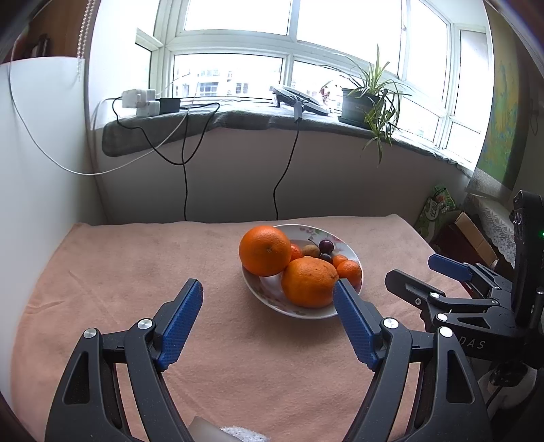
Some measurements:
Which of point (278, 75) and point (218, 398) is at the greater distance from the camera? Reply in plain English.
That's point (278, 75).
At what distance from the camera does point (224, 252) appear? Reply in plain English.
That's 33.4 cm.
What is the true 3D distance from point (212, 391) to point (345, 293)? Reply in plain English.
Around 17.6 cm.
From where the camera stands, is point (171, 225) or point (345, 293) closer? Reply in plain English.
Point (345, 293) is nearer.
